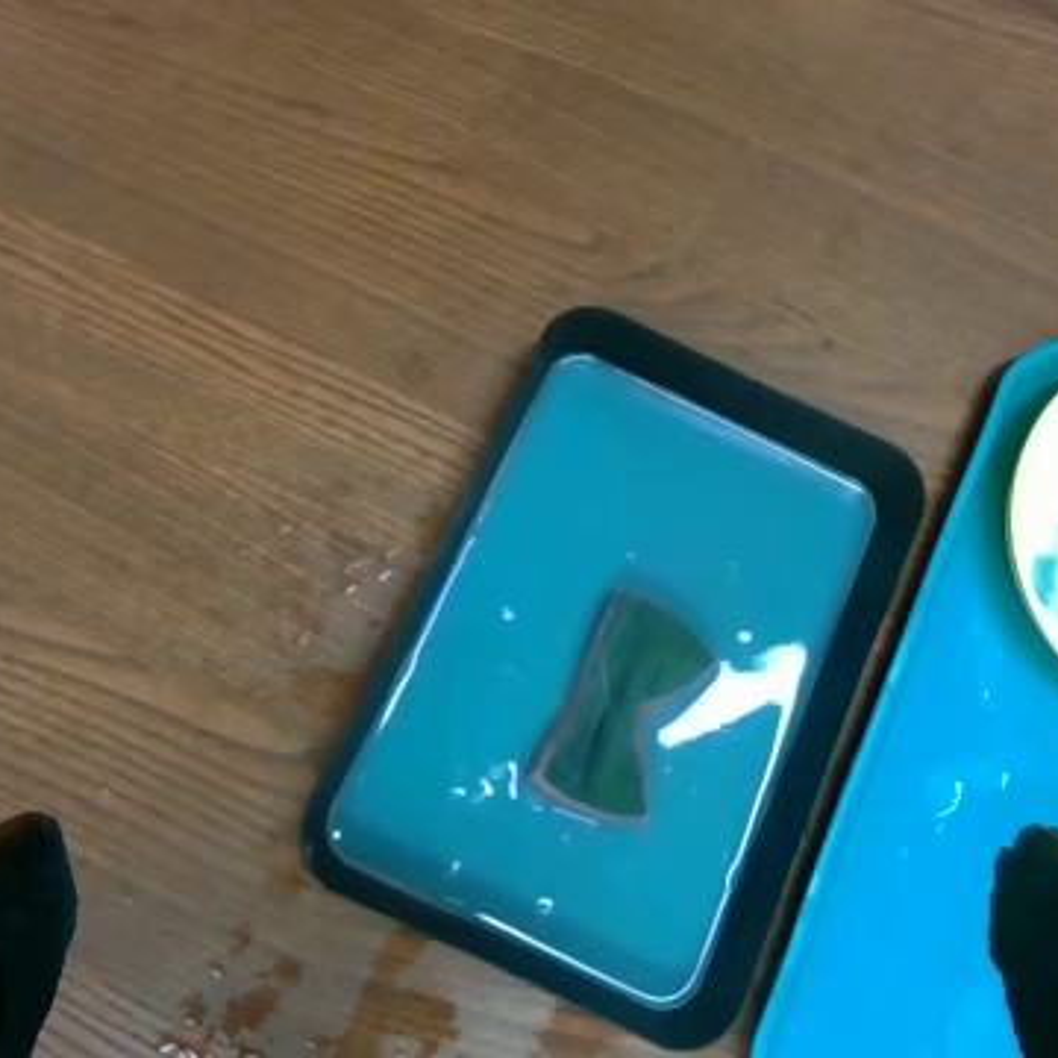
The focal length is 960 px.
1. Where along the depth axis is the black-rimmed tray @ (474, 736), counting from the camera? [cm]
41.4cm, roughly.
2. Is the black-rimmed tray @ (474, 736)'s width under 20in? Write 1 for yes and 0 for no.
1
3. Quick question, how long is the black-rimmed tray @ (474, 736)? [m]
0.286m, roughly.
